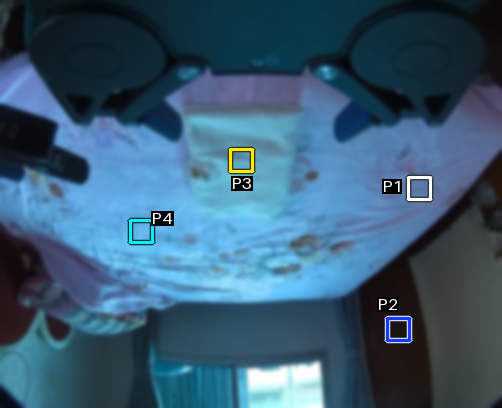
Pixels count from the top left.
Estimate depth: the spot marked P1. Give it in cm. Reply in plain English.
The depth is 54.1 centimeters.
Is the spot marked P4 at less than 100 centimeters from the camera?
yes
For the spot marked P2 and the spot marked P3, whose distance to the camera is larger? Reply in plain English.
My answer is the spot marked P2.
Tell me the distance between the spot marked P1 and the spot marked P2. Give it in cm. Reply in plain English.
Somewhere around 222.5 centimeters.
